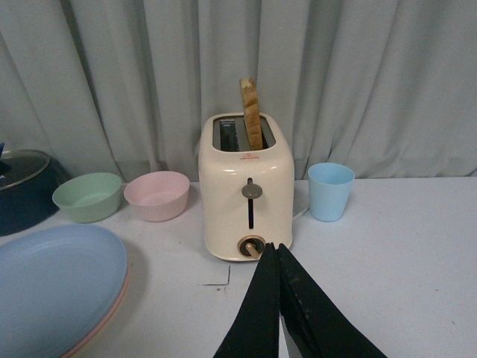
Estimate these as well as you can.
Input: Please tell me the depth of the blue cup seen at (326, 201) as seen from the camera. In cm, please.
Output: 48.5 centimetres or so.
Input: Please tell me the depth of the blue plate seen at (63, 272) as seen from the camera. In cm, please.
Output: 42.1 centimetres or so.
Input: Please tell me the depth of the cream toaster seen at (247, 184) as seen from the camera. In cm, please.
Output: 35.2 centimetres or so.
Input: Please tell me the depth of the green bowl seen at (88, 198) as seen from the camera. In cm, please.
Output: 58.8 centimetres or so.
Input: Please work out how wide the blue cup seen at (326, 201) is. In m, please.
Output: Looks like 0.065 metres.
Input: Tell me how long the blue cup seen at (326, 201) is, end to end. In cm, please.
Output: I make the blue cup seen at (326, 201) about 10.3 centimetres.
